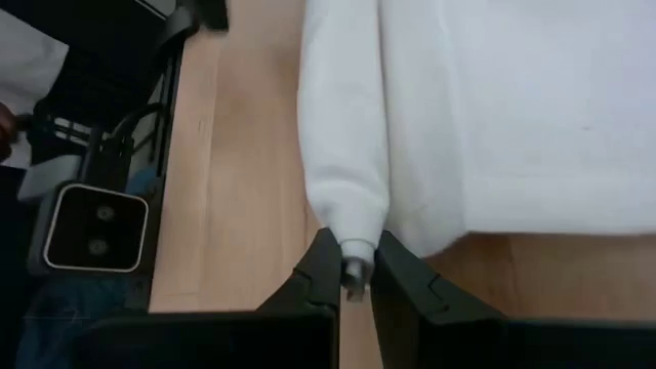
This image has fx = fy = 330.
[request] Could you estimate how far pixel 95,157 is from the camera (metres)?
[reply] ~0.195 metres.
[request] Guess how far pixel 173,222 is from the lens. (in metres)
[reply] ~0.188 metres.
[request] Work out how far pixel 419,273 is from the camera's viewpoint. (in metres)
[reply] ~0.074 metres.
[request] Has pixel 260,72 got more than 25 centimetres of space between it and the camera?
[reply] No.
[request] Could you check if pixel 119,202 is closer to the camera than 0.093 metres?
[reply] No.
